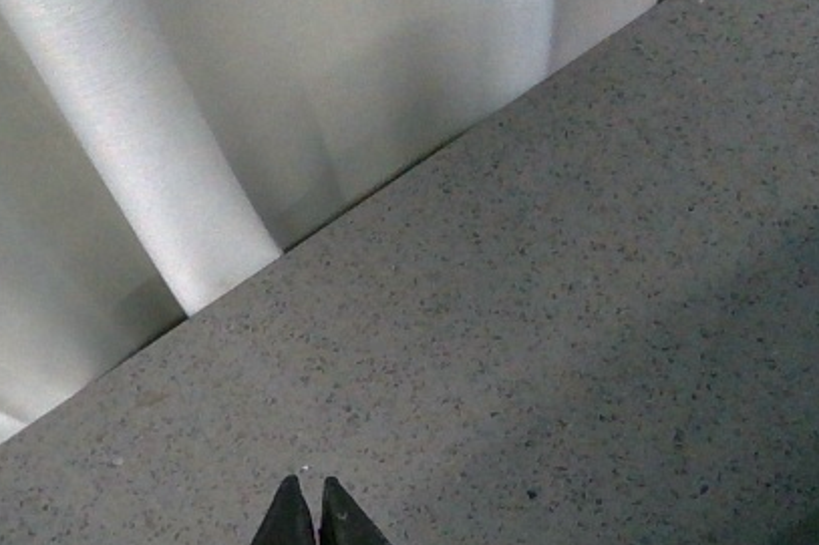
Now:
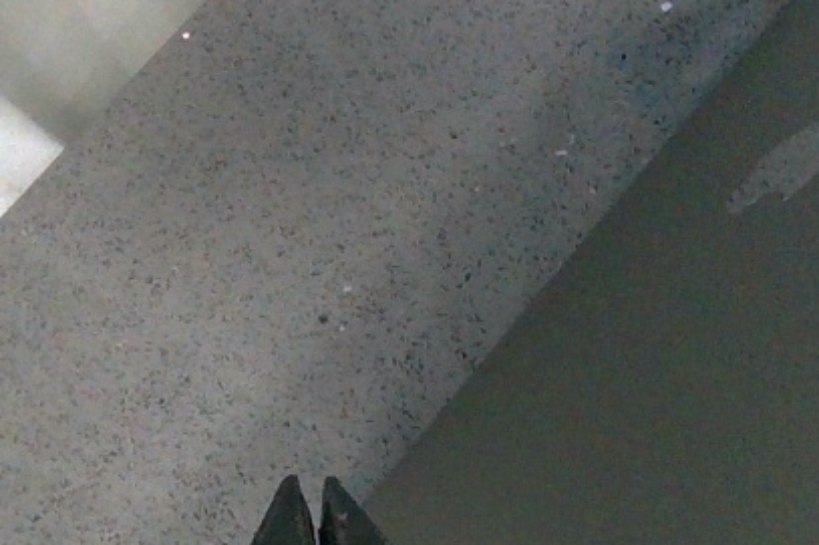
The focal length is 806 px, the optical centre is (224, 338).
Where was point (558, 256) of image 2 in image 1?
[815, 491]
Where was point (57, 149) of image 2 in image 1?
[274, 255]
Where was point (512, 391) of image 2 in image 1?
out of view
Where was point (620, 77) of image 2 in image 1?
out of view
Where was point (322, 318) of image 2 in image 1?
[531, 494]
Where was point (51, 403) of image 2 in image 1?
[221, 509]
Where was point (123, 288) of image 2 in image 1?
[318, 409]
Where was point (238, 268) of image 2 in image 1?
[445, 418]
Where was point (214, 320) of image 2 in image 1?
[410, 466]
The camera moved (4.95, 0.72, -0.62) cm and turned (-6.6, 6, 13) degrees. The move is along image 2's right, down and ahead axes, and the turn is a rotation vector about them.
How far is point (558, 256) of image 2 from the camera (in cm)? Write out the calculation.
In image 1: (815, 491)
Lens distortion: small
Without the rotation = (815, 491) rotated by (6.6, -6, -13) degrees = (699, 273)
Parallax in x = 699 − 558 = 141 px
Pixels from centre = 699 − 224 = 475 px
Depth = (focal length × move right − pixels from centre × move ahead) / parallax = (806 × 4.95 − 475 × (-0.62)) / 141 = (3989.7 − (-294.5)) / 141 = 4284.2 / 141 = 30.4 cm
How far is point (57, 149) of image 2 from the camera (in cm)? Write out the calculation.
In image 1: (274, 255)
Lens distortion: small
Without the rotation = (274, 255) rotated by (6.6, -6, -13) degrees = (159, 161)
Parallax in x = 159 − 57 = 102 px
Pixels from centre = 159 − 224 = -65 px
Depth = (focal length × move right − pixels from centre × move ahead) / parallax = (806 × 4.95 − (-65) × (-0.62)) / 102 = (3989.7 − 40.3) / 102 = 3949.4 / 102 = 38.7 cm
